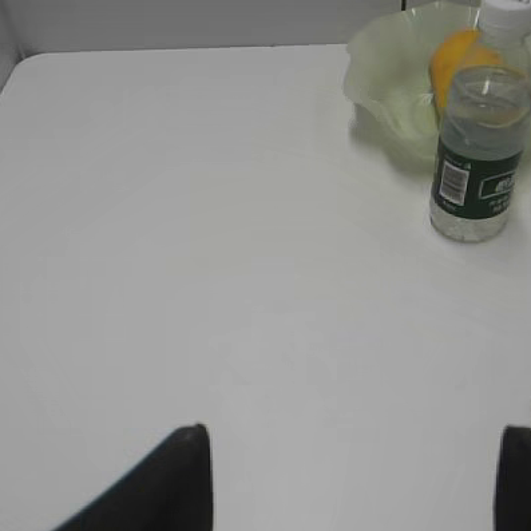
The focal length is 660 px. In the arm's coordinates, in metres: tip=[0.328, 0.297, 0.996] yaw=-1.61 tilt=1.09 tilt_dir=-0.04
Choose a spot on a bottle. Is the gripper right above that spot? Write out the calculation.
Bottle: at (490, 99)
Where the gripper would land: below the picture
Offset right in the picture ~ 0.090 m
Offset up in the picture ~ 0.309 m
Picture right, in the arm's axes = (cos(yaw), sin(yaw)) = (cos(-1.61), sin(-1.61)) = (-0.039, -0.999)
Picture up, in the arm's axes = (-sin(yaw), cos(yaw)) = (0.999, -0.039)
Move = offset right * picture right + offset up * picture up = 0.090 * (-0.039, -0.999) + 0.309 * (0.999, -0.039) = (0.305, -0.102) m
Target = tip + move = (0.328, 0.297) + (0.305, -0.102) = (0.633, 0.195) m
Distance to move = sqrt(0.305**2 + (-0.102)**2) = 0.322 m
Lined up (within 0.02 m)? 0.322 >= 0.02, so no
